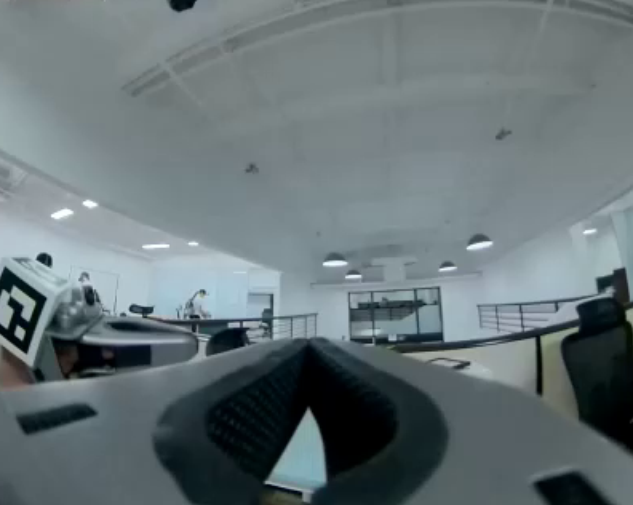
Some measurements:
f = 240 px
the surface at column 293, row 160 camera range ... 3.55m.
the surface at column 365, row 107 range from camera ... 2.60m.
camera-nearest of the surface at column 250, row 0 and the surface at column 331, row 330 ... The surface at column 250, row 0.
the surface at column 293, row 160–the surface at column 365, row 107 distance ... 1.40m.
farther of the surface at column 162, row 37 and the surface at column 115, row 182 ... The surface at column 115, row 182.
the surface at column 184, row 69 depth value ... 1.76m.
